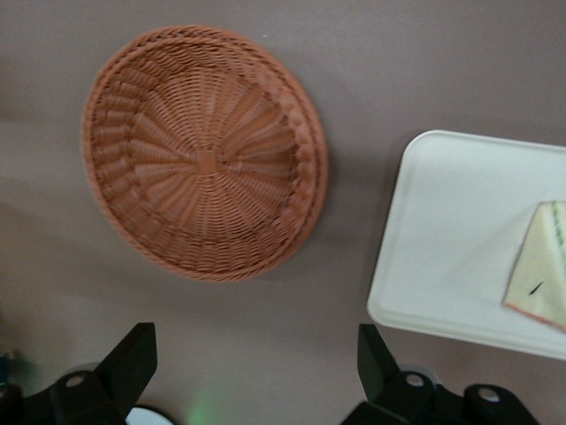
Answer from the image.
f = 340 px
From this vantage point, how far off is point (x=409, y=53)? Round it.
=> Roughly 37 cm
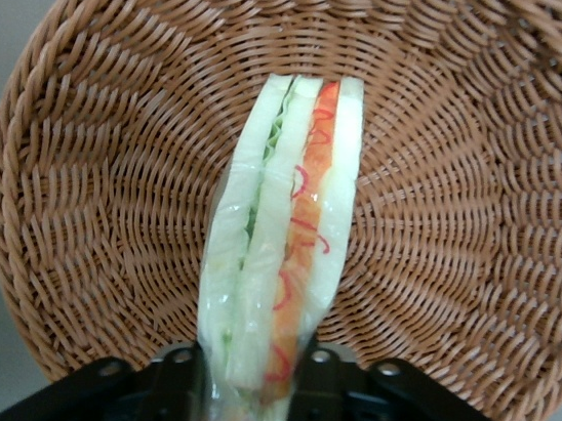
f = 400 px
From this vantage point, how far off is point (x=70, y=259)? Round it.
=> Roughly 21 cm
